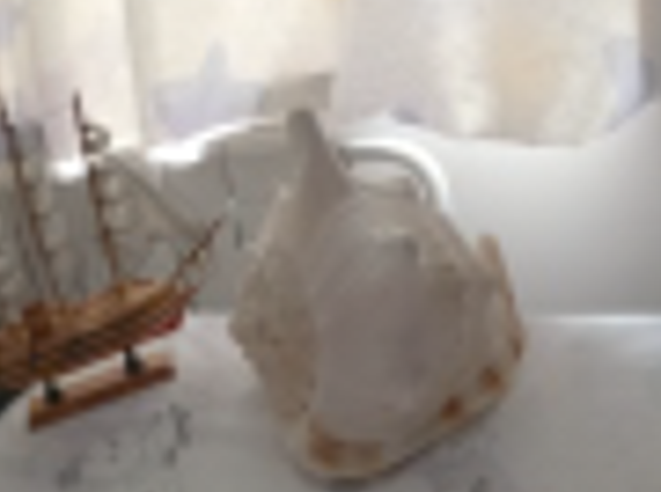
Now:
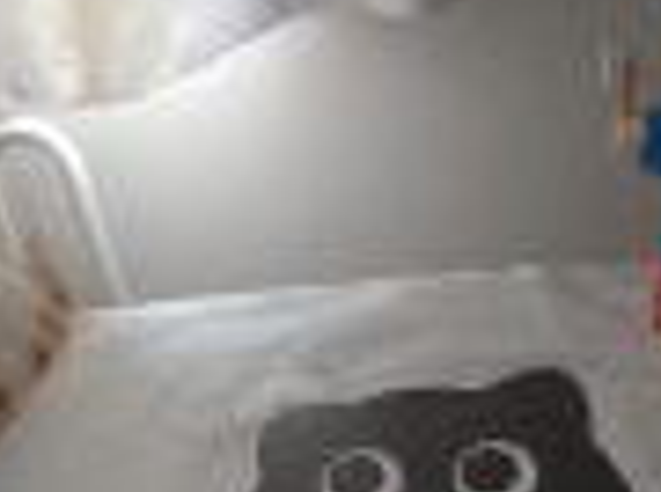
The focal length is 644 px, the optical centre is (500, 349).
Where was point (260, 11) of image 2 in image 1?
[641, 90]
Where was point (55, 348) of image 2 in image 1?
[522, 341]
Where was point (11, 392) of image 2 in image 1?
[500, 371]
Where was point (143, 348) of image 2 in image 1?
[614, 346]
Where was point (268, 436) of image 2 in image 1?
out of view
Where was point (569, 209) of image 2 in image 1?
out of view
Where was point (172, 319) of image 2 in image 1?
[626, 327]
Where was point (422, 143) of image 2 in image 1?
out of view
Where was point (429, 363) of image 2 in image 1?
out of view
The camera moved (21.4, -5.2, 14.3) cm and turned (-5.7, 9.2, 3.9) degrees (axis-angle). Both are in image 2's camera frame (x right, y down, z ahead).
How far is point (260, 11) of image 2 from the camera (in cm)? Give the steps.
In image 1: (641, 90)
Lens distortion: too large to triangulate
Estimated depth ≈ 43.0 cm
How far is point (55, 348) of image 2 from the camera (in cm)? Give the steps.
In image 1: (522, 341)
Lens distortion: too large to triangulate
Estimated depth ≈ 32.8 cm
